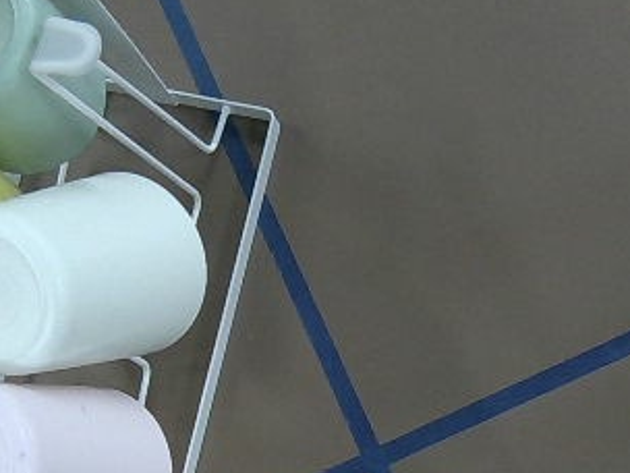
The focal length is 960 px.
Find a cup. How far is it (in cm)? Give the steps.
Location: (83, 270)
Endpoints: (52, 187), (84, 363)
Size in the image = √((84 - 52)² + (363 - 187)²) = 179 px
Physical size ≈ 6.3 cm
Depth = focal length × physical size / size in the image = 960 × 6.3 / 179 = 33.8 cm
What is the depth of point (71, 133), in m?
0.383
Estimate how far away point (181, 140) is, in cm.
48.8
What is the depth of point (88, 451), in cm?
33.5
